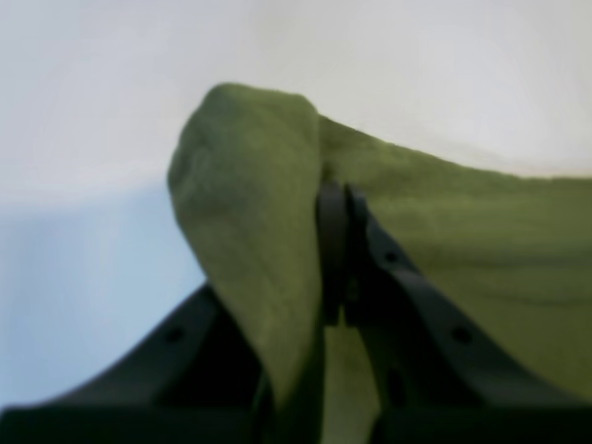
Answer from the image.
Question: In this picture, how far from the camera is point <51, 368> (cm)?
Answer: 13.1 cm

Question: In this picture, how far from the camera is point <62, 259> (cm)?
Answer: 14.5 cm

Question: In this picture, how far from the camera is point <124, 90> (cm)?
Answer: 17.5 cm

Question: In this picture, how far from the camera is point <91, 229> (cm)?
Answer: 15.1 cm

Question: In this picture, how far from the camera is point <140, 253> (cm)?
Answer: 15.0 cm

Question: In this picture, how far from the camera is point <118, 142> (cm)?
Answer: 16.5 cm

